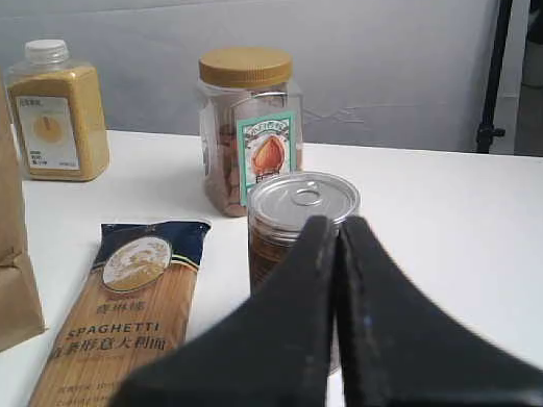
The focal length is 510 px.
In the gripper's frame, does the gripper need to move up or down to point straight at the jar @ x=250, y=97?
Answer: down
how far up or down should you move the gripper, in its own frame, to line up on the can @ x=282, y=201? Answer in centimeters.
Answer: down: 9 cm
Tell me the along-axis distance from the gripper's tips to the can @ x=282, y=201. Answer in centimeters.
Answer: 20 cm
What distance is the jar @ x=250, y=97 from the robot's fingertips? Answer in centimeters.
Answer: 39 cm
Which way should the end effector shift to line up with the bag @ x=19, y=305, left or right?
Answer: left
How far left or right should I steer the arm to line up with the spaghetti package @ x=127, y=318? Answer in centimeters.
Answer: left: 14 cm
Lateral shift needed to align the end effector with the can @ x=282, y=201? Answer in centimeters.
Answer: left: 3 cm
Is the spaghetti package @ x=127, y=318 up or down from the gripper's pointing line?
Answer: down
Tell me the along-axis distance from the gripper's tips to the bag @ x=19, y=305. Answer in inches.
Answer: 8 in
